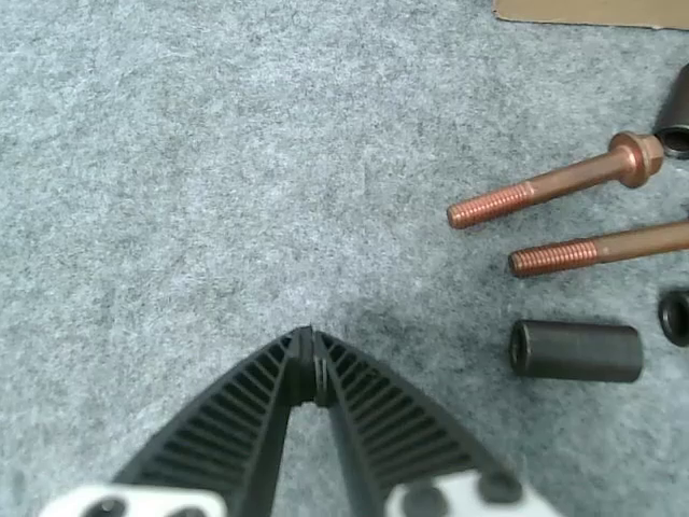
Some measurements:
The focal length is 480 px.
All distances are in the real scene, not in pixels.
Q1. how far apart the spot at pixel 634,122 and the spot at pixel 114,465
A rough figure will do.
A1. approximately 22 centimeters

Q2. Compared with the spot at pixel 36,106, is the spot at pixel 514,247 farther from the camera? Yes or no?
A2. no

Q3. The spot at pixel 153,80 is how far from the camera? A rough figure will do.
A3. approximately 21 centimeters

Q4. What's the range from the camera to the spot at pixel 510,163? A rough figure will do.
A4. approximately 19 centimeters

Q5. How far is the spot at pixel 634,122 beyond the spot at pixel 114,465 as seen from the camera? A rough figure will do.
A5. approximately 3 centimeters

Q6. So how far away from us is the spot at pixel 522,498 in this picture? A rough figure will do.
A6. approximately 7 centimeters

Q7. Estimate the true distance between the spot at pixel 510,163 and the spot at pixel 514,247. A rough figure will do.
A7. approximately 3 centimeters

